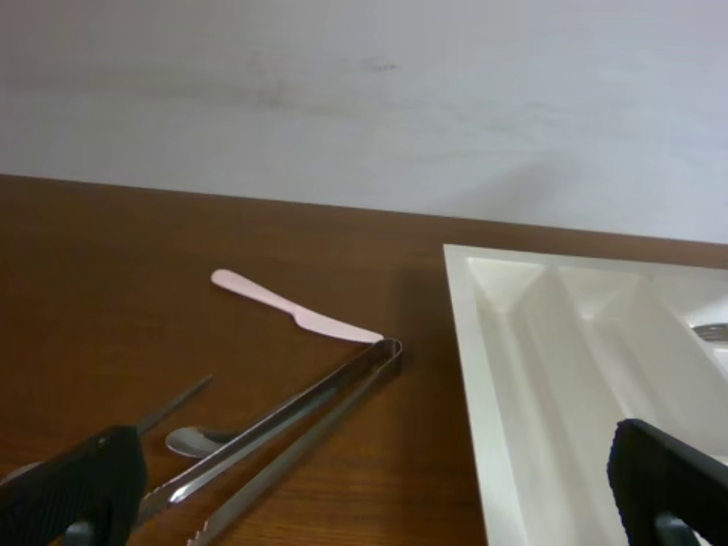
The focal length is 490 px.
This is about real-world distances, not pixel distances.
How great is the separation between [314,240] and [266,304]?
134mm

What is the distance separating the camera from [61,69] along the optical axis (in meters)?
0.590

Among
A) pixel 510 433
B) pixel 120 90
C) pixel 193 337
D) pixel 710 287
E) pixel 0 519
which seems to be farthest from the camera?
pixel 120 90

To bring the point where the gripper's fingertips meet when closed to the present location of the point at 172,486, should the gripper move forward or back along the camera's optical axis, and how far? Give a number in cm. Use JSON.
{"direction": "forward", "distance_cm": 17.3}

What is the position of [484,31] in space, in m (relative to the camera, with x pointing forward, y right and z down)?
(0.526, 0.131, -0.262)

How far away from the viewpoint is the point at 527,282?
43.3cm

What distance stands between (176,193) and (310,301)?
304mm

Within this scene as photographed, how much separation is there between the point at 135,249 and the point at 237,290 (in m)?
0.135

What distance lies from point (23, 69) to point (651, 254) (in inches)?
30.61

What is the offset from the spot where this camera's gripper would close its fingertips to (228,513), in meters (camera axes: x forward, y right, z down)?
(0.160, -0.073, 0.090)

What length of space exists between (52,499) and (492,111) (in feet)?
1.880

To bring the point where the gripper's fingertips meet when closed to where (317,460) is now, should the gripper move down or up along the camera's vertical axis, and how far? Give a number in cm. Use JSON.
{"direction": "down", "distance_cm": 7.7}

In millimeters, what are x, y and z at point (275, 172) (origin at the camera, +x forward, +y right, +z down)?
(624, -111, -127)

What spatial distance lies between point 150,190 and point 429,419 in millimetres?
488

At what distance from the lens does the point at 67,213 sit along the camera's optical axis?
0.566m

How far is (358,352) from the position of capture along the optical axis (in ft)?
1.250

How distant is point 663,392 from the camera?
35.6 cm

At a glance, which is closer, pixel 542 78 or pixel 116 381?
pixel 116 381

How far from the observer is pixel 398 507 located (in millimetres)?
266

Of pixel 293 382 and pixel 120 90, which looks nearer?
pixel 293 382

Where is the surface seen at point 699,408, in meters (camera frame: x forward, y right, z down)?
(0.319, 0.225, 0.091)

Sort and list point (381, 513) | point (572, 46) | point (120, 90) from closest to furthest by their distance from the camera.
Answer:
point (381, 513) → point (572, 46) → point (120, 90)

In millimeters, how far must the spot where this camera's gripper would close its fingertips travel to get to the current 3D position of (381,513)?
193

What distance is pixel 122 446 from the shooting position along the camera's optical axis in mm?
90

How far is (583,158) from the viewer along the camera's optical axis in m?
0.577

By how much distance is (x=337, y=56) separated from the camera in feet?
1.816

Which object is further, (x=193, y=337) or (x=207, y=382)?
(x=193, y=337)
